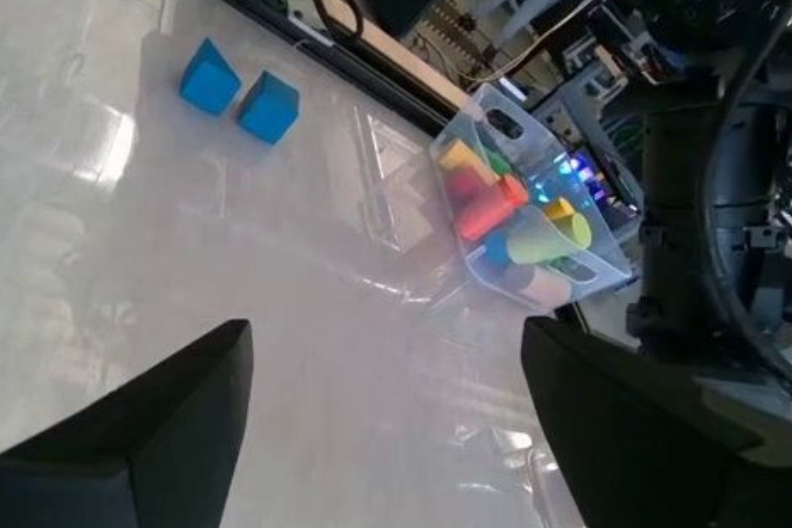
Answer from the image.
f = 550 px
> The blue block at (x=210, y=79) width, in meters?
0.032 m
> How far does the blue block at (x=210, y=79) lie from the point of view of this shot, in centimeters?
33.9 cm
